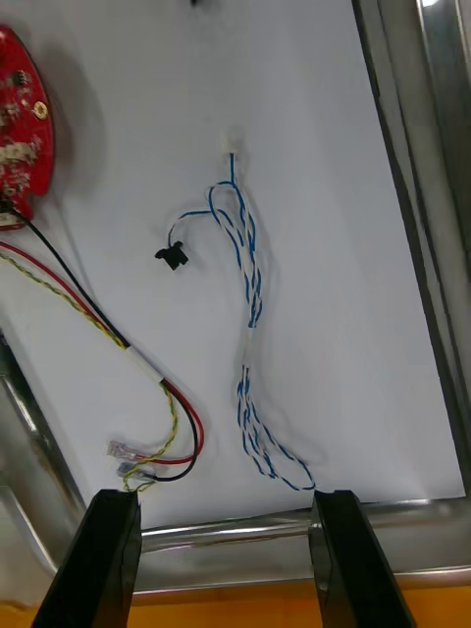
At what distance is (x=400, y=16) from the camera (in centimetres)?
12.3

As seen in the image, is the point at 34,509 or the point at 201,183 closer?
the point at 201,183

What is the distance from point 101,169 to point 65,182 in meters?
0.020

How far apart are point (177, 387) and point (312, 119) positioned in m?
0.139

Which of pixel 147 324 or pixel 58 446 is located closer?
pixel 147 324

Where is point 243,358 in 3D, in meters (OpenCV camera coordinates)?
(0.008, 0.022, 0.189)

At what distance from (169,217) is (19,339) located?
4.41 inches

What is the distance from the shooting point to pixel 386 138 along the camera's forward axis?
0.148 metres

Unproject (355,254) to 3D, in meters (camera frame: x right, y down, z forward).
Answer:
(0.054, -0.025, 0.164)

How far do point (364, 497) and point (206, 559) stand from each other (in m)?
0.094

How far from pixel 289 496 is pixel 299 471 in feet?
0.057

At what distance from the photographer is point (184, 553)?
0.727 feet

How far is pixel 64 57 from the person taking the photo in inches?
6.44

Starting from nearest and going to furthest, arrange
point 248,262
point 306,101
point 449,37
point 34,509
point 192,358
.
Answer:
point 449,37 → point 306,101 → point 248,262 → point 192,358 → point 34,509

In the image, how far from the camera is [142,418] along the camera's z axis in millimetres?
212

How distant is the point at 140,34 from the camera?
0.155 meters

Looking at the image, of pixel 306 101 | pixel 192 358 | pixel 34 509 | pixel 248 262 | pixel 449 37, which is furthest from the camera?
pixel 34 509

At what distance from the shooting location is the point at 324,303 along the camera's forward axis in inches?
6.82

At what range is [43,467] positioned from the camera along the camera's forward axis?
0.736 feet

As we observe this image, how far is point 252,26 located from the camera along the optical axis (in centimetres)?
14.6

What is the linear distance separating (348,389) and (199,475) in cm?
9.7

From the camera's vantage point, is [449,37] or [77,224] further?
[77,224]

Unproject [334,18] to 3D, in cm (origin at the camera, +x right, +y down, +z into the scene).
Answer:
(3.9, -10.8, 14.0)
